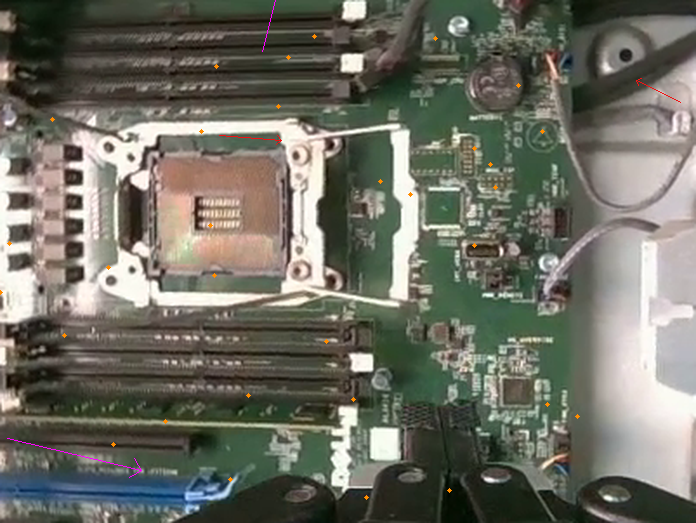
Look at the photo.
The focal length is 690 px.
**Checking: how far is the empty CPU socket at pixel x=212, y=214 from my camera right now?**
~28.9cm.

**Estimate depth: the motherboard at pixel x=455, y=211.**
~27.5cm.

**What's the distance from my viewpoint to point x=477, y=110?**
~27.1cm.

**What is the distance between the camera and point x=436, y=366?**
~28.2cm.

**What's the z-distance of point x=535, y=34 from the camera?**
~26.4cm.

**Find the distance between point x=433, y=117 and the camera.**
~27.4cm.

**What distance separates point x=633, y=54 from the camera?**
~27.3cm.

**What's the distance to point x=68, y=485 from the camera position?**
~30.2cm.

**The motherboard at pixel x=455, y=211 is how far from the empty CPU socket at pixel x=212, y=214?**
~10.1cm.

